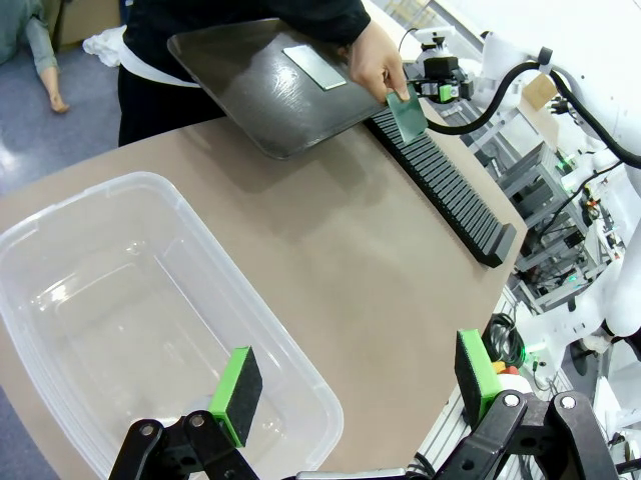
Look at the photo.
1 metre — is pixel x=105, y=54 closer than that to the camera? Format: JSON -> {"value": false}
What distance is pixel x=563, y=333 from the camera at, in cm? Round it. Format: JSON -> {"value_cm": 79}
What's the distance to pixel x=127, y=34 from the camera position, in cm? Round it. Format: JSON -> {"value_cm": 56}
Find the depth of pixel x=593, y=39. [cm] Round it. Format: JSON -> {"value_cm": 243}
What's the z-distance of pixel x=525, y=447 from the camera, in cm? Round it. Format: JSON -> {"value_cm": 8}
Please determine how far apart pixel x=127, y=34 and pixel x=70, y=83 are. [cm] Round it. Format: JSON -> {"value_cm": 139}
